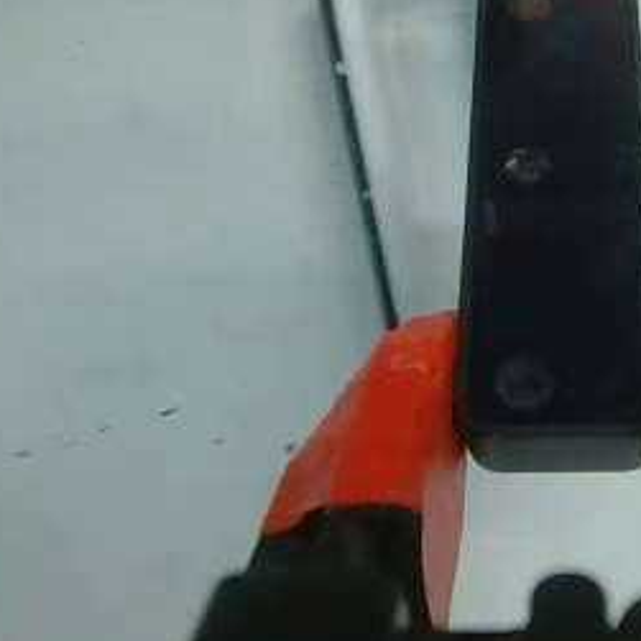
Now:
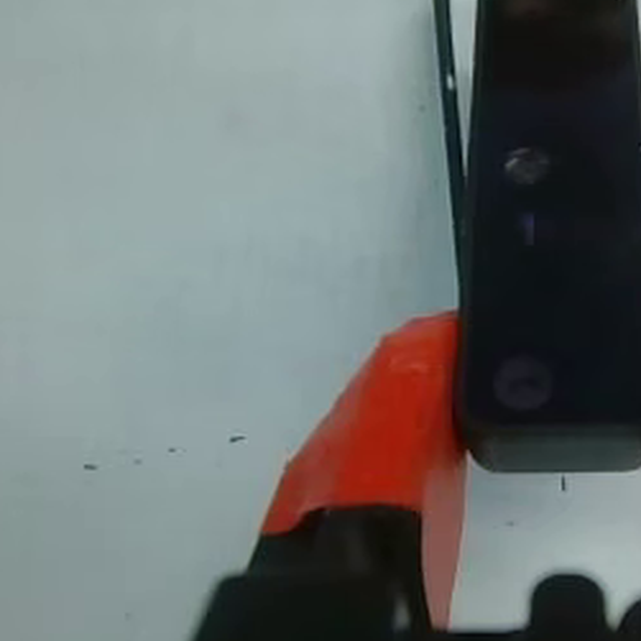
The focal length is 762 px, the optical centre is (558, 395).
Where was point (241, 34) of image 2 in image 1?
[132, 39]
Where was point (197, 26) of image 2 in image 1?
[89, 34]
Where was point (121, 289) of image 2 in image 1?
[36, 284]
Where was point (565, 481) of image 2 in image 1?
hidden
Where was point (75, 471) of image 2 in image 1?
[7, 460]
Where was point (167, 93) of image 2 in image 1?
[64, 97]
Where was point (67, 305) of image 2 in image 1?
out of view
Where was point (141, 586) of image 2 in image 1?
[86, 560]
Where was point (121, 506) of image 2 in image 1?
[57, 488]
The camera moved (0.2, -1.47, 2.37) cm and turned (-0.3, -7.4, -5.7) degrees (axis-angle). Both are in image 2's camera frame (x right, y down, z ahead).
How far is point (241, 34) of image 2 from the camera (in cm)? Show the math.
Same point in image 1: (132, 39)
Lens distortion: small
Corrected for the turn = (132, 39) rotated by (0.3, 7.4, 5.7) degrees = (287, 21)
Shift in x = 287 - 241 = 46 px
Pixels from centre = 287 - 558 = -271 px
Depth = (focal length * move right - pixels from centre * move ahead) / shift = (762 * 0.2 - (-271) * 2.37) / 46 = (152.4 - (-642.27)) / 46 = 794.67 / 46 = 17.3 cm
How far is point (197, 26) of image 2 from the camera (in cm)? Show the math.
Same point in image 1: (89, 34)
Lens distortion: small
Corrected for the turn = (89, 34) rotated by (0.3, 7.4, 5.7) degrees = (249, 15)
Shift in x = 249 - 197 = 52 px
Pixels from centre = 249 - 558 = -309 px
Depth = (focal length * move right - pixels from centre * move ahead) / shift = (762 * 0.2 - (-309) * 2.37) / 52 = (152.4 - (-732.33)) / 52 = 884.73 / 52 = 17.0 cm
